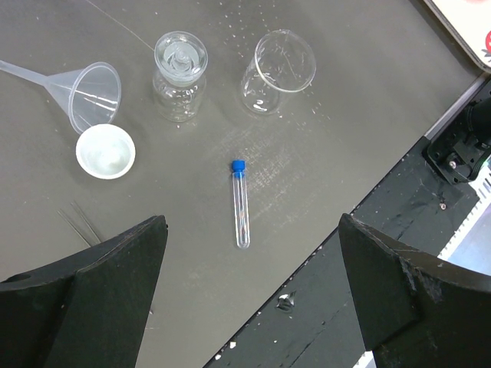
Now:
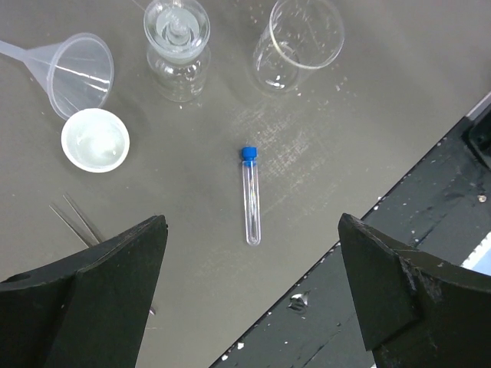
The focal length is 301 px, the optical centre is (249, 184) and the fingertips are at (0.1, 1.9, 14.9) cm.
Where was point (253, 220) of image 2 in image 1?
[242, 226]
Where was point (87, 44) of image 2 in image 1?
[101, 71]
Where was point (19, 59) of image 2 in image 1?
[41, 84]
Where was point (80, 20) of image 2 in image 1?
[92, 52]
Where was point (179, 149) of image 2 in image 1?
[177, 162]
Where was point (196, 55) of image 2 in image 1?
[195, 79]
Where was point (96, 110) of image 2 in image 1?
[107, 125]
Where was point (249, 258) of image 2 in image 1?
[240, 261]
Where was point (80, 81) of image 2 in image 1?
[90, 102]
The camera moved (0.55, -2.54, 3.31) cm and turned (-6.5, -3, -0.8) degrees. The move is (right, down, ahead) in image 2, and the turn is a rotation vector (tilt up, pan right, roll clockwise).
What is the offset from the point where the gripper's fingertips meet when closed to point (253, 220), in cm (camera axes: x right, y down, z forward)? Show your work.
Match in image 1: (242, 226)
Lens distortion: small
Corrected for the turn = (242, 226) rotated by (6.5, 3, 0.8) degrees = (257, 192)
Parallax in y = 192 − 220 = -28 px
Pixels from centre = 192 − 184 = 8 px
Depth = (focal length × move down − pixels from centre × move ahead) / parallax = (301 × (-2.54) − 8 × 3.31) / (-28) = (-764.54 − 26.48) / (-28) = -791.02 / (-28) = 28.3 cm
Right of the camera = (x − centre x) × depth / focal length = (253 − 249) × 28.3 / 301 = 0.4 cm
Down from the camera = (y − centre y) × depth / focal length = (220 − 184) × 28.3 / 301 = 3.4 cm
Offset = (right, down, depth) − fingertips = (0.4, 3.4, 28.3) − (0.1, 1.9, 14.9) = (0.3, 1.5, 13.4) cm
Is that point where the fingertips would close? no
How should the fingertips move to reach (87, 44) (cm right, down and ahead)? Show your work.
Match in image 1: (101, 71)
Lens distortion: small
Corrected for the turn = (101, 71) rotated by (6.5, 3, 0.8) degrees = (115, 31)
Parallax in x = 115 − 87 = 28 px
Pixels from centre = 115 − 249 = -134 px
Depth = (focal length × move right − pixels from centre × move ahead) / parallax = (301 × 0.55 − (-134) × 3.31) / 28 = (165.55 − (-443.54)) / 28 = 609.09 / 28 = 21.8 cm
Right of the camera ≈ -11.9 cm
Down from the camera ≈ -10.3 cm
Offset = (right, down, depth) − fingertips = (-11.9, -10.3, 21.8) − (0.1, 1.9, 14.9) = (-12.0, -12.2, 6.9) cm
Is that point where the fingertips would close? no
